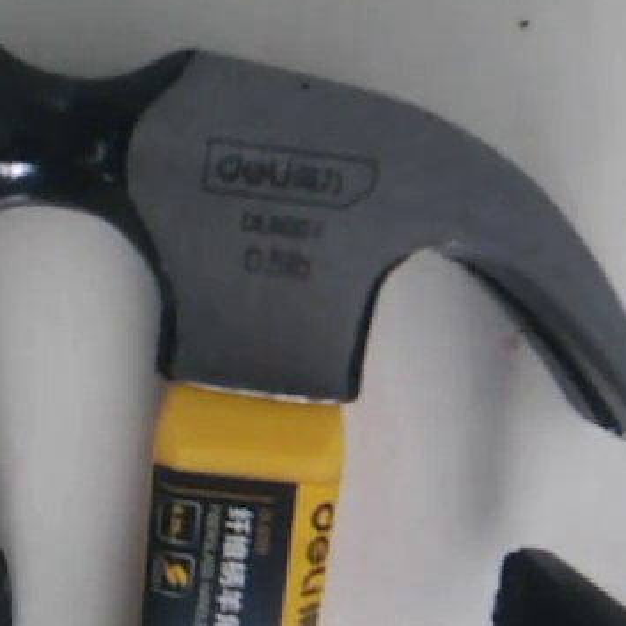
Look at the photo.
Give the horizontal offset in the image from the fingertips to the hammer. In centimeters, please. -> 0.1 to the right
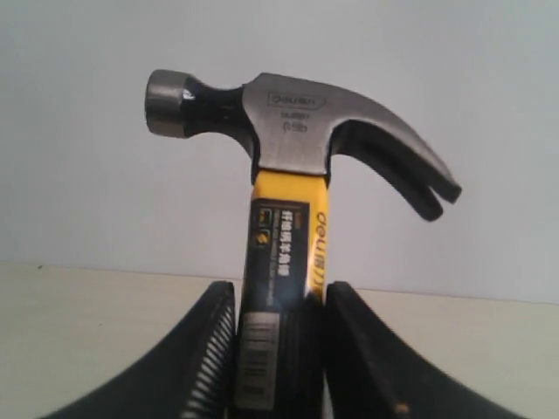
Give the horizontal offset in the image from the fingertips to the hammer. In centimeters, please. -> 0.2 to the right
